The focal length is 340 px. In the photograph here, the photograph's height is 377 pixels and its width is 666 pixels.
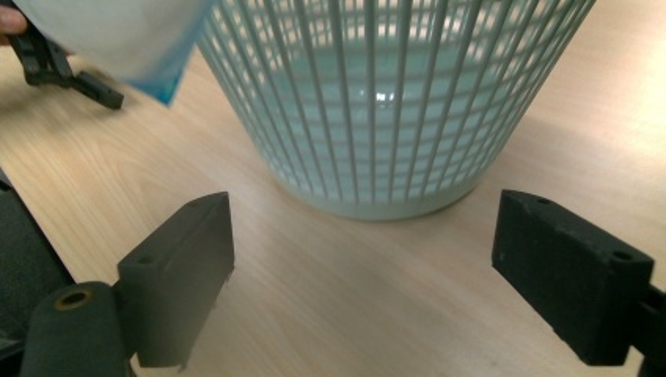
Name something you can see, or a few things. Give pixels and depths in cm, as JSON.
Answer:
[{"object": "pale green slatted basket", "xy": [384, 101], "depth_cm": 14.0}]

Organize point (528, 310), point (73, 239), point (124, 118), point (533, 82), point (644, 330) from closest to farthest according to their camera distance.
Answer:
point (644, 330) → point (533, 82) → point (528, 310) → point (73, 239) → point (124, 118)

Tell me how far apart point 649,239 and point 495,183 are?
3.51 inches

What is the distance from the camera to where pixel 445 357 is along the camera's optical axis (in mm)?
172

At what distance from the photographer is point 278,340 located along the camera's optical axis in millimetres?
186

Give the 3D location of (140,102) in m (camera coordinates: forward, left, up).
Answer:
(0.347, 0.196, 0.087)

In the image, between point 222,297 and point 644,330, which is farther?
point 222,297

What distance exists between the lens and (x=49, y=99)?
36.8 cm

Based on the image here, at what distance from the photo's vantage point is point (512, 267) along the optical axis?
3.65 inches

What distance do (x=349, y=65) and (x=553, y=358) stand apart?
17.1 centimetres

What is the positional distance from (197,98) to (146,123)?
0.174 feet

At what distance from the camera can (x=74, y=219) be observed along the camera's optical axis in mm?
256

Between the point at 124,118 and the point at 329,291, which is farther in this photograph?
the point at 124,118

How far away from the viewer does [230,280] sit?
21.1cm

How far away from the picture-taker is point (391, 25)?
0.118 metres

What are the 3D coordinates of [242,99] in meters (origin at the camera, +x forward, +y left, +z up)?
(0.163, 0.043, 0.042)

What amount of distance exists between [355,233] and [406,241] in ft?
0.107

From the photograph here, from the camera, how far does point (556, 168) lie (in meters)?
0.240
